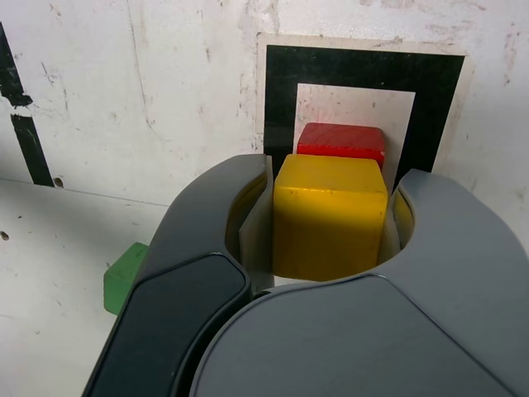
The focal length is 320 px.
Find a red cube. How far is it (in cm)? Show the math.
Location: (322, 140)
Endpoints: (302, 134), (384, 149)
Size in the image = √((384 − 302)² + (149 − 134)²) = 83 px
Real size ≈ 4.0 cm
Distance from the camera = focal length × real size ÷ size in the image = 320 × 4.0 ÷ 83 = 15.4 cm
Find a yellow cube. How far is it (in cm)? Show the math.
Location: (329, 198)
Endpoints: (274, 215), (382, 222)
Size in the image = √((382 − 274)² + (222 − 215)²) = 108 px
Real size ≈ 3.6 cm
Distance from the camera = focal length × real size ÷ size in the image = 320 × 3.6 ÷ 108 = 10.7 cm
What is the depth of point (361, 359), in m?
0.052
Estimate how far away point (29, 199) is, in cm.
26.7
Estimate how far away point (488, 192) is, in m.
0.178
